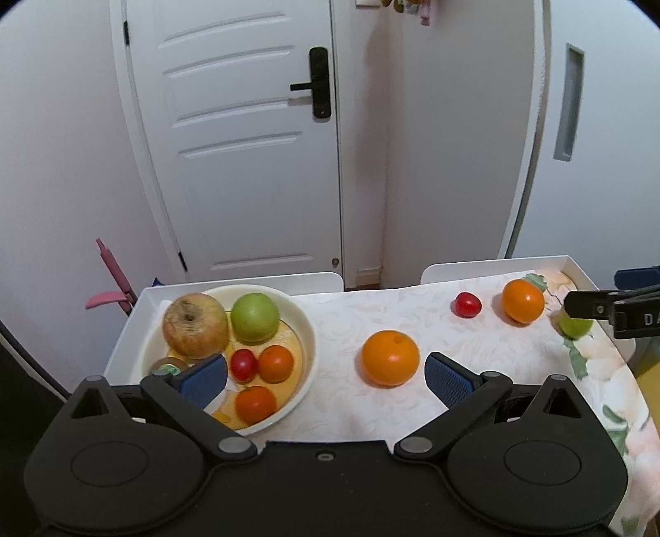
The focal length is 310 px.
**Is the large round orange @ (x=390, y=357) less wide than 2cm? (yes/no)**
no

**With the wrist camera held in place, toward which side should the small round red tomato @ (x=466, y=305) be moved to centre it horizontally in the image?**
left

